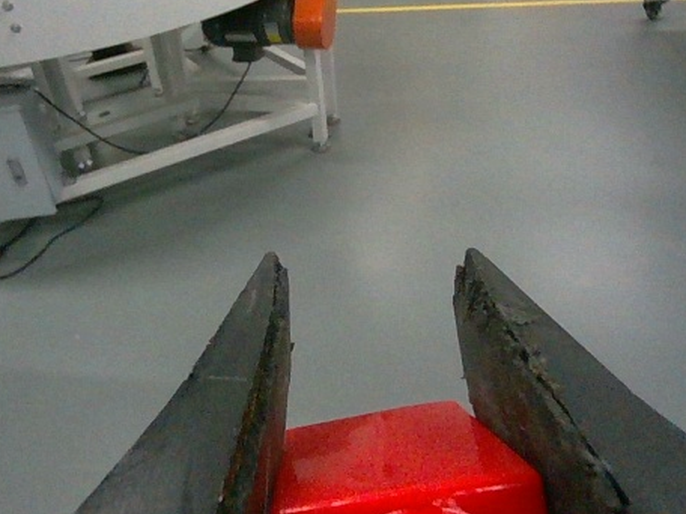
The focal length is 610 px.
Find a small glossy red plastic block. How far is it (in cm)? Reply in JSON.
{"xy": [421, 468], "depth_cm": 7.4}
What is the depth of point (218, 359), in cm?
7.2
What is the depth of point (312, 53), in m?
1.92
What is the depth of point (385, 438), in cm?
8.1
